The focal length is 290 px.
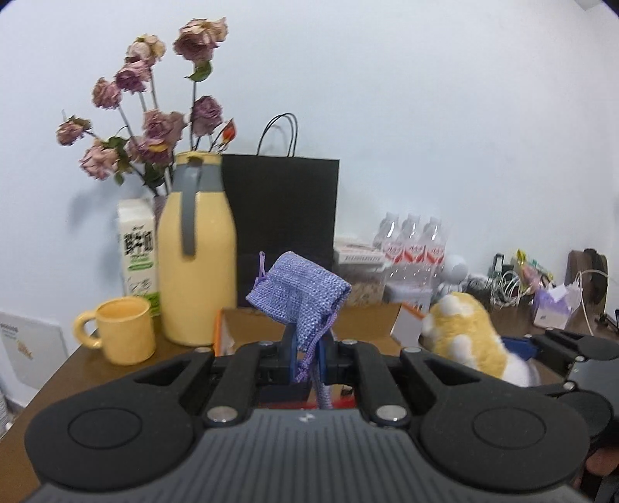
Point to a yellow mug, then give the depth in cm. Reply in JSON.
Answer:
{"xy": [123, 329], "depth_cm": 34.3}

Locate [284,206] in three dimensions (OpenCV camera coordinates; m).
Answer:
(-0.045, -0.103, 0.560)

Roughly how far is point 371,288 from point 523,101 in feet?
2.800

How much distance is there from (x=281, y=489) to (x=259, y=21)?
0.822 meters

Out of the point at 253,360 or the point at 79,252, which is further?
the point at 79,252

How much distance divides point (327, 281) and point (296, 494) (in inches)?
4.06

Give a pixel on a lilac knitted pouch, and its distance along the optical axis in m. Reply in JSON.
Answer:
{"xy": [298, 294], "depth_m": 0.133}

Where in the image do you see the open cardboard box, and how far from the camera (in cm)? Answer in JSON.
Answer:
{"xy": [367, 321], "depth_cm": 50.1}

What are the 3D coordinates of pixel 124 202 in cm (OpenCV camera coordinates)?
(-35.5, -10.8, 47.2)

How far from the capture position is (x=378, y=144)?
0.659 m

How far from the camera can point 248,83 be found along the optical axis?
0.585 m

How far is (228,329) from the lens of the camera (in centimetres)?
44.1

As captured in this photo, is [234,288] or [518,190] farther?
[518,190]

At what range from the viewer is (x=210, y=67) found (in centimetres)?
35.2

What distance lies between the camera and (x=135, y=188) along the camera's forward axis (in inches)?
23.82

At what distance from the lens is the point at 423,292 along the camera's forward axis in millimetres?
616

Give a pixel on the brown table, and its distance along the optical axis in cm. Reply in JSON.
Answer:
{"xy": [77, 371], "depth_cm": 30.3}

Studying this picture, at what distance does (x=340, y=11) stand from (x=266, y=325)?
31.07 inches

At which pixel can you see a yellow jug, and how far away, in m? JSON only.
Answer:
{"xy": [197, 251], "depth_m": 0.407}

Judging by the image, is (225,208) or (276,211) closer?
(225,208)

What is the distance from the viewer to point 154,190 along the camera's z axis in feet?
1.704

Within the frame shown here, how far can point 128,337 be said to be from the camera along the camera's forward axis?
1.147 feet

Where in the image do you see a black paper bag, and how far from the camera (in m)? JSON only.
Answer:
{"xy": [282, 205], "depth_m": 0.560}
